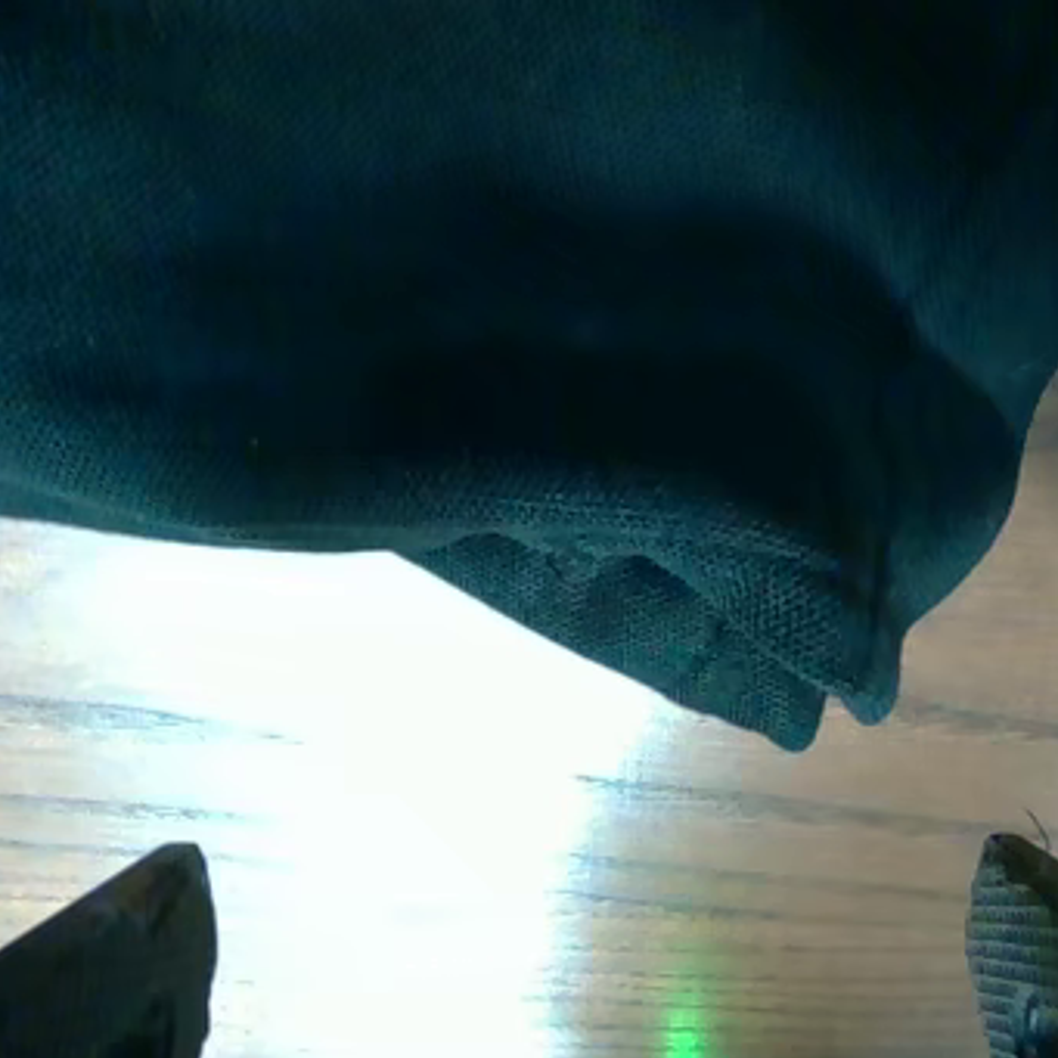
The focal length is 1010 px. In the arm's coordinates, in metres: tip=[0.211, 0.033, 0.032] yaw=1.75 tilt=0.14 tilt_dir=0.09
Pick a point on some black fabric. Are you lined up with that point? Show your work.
Black fabric: at (569, 296)
Going straight down, the gripper lands at: (587, 687)
Error right in the picture ≈ -0.001 m
Error up in the picture ≈ 0.048 m
Picture right, in the arm's axes = (cos(yaw), sin(yaw)) = (cos(1.75), sin(1.75)) = (-0.178, 0.984)
Picture up, in the arm's axes = (-sin(yaw), cos(yaw)) = (-0.984, -0.178)
Move = error right × picture right + error up × picture up = -0.001 × (-0.178, 0.984) + 0.048 × (-0.984, -0.178) = (-0.047, -0.010) m
New position = tip + move = (0.211, 0.033) + (-0.047, -0.010) = (0.164, 0.023) m
Length of the move = √((-0.047)² + (-0.010)²) = 0.048 m
Lined up (within 0.02 m)? 0.048 ≥ 0.02, so no
